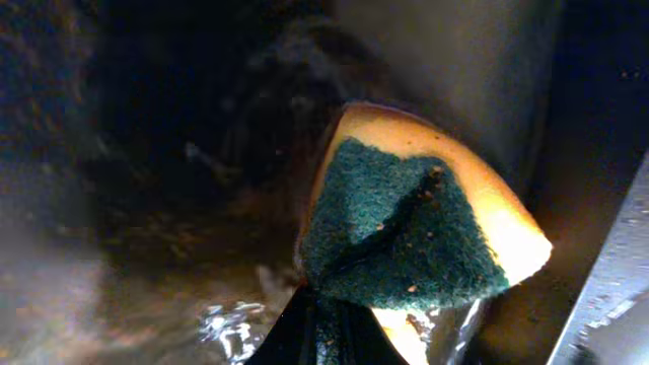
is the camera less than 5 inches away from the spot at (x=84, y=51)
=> yes
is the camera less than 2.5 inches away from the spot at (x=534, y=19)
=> no
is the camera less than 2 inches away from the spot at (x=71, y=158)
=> no
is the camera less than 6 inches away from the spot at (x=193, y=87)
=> yes
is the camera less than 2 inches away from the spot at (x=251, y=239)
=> no
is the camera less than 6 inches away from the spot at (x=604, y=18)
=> yes
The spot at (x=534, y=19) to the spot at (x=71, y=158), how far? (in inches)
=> 4.4
